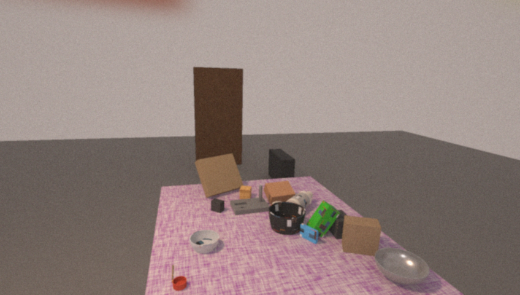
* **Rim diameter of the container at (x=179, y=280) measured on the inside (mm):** 27 millimetres
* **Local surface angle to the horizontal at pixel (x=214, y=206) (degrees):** 90 degrees
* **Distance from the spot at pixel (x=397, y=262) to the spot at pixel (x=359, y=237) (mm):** 105 millimetres
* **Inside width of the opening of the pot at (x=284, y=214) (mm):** 109 millimetres
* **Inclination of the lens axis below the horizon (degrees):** 14 degrees
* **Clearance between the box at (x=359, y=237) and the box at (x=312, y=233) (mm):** 69 millimetres
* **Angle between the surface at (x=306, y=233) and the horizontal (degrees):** 90 degrees
